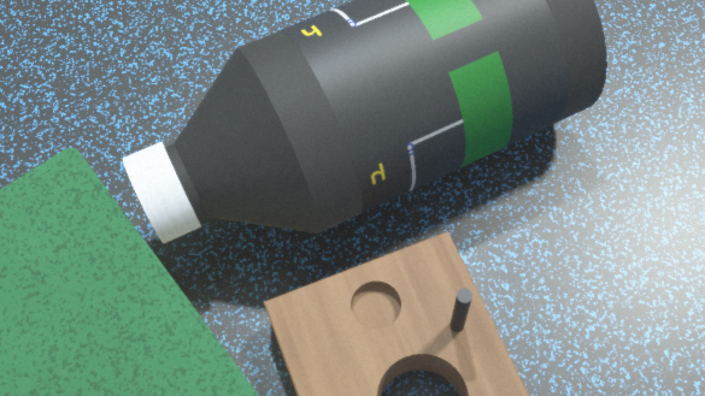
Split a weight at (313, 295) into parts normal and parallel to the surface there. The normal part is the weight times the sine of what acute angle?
90 deg

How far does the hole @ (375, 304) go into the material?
4 mm

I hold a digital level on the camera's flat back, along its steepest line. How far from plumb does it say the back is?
63 deg

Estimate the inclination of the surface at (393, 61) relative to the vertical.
74 deg

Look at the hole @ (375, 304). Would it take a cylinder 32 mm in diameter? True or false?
False

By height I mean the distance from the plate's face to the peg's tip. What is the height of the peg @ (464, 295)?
28 mm

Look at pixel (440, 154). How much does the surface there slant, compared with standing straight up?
12 deg

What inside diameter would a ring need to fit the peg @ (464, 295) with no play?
4 mm

